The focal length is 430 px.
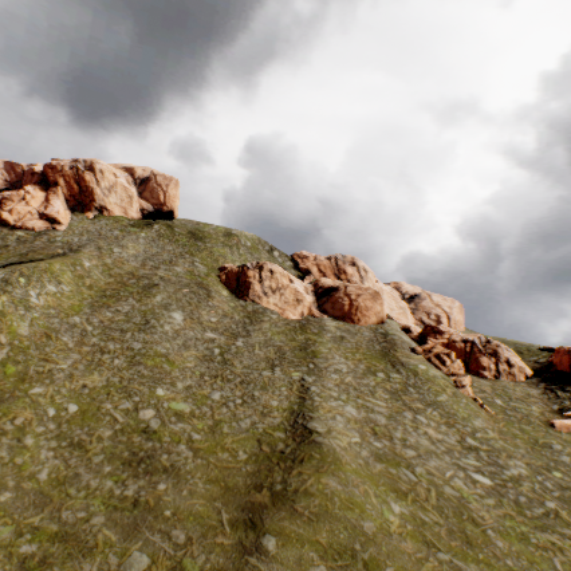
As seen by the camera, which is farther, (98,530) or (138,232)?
(138,232)

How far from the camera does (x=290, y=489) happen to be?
26.4 metres

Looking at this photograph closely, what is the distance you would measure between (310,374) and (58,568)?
26.4m

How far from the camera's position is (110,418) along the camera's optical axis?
31.3 m

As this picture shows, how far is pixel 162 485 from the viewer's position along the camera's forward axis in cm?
2572

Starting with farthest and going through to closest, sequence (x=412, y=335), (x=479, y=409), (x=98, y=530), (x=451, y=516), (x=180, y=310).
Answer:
(x=412, y=335) → (x=180, y=310) → (x=479, y=409) → (x=451, y=516) → (x=98, y=530)

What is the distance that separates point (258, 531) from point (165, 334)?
25.9 m

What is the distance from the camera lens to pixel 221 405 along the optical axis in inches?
1395

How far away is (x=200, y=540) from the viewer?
22.1m

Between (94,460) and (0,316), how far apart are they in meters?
18.7

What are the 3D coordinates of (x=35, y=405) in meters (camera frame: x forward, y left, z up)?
(30.56, 18.86, -9.05)

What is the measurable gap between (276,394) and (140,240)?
44.1 meters

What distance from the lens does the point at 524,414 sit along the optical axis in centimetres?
4515

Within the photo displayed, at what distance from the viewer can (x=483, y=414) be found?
43.0 metres

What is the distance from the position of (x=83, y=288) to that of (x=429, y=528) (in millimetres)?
42330

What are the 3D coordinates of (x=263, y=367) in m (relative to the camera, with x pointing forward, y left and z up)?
(42.43, 2.40, -8.11)

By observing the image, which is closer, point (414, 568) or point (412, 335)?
point (414, 568)

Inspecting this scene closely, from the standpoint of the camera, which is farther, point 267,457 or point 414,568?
point 267,457

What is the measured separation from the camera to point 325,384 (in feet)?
133

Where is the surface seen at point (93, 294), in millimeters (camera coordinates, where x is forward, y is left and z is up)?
(49164, 23193, -1087)

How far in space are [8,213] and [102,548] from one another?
63.0m

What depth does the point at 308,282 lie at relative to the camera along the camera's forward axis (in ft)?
261

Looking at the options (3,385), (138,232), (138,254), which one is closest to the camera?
(3,385)
